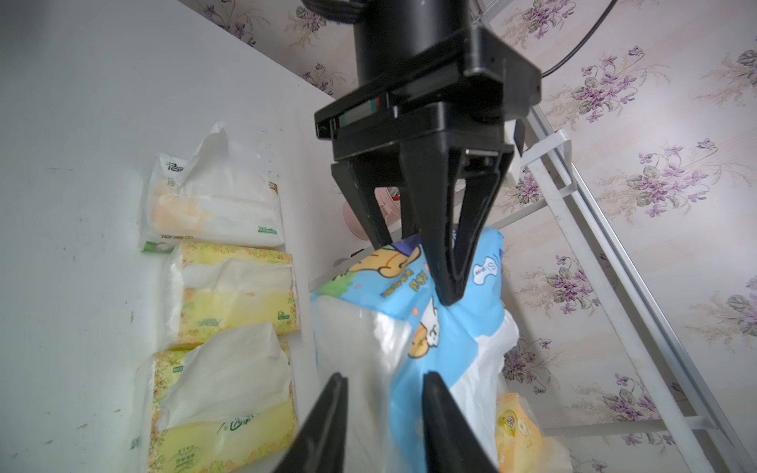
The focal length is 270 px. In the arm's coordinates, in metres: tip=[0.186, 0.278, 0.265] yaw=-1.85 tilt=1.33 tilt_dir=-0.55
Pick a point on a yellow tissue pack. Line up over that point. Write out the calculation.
Yellow tissue pack: pixel (230, 286)
Where the gripper would land: (382, 386)
Offset right in the image ≈ -0.014 m
Offset up in the image ≈ 0.119 m
Image right, in the arm's axes = (cos(yaw), sin(yaw)) = (cos(-1.85), sin(-1.85)) = (-0.276, -0.961)
Image up, in the arm's axes = (-sin(yaw), cos(yaw)) = (0.961, -0.276)
Move = offset right × image right + offset up × image up = -0.014 × (-0.276, -0.961) + 0.119 × (0.961, -0.276) = (0.118, -0.019) m
Goal = tip + move = (0.186, 0.278) + (0.118, -0.019) = (0.304, 0.259) m
Length of the move = √(0.118² + (-0.019)²) = 0.120 m
Lined up before moving (within 0.02 m)? 0.120 ≥ 0.02, so no
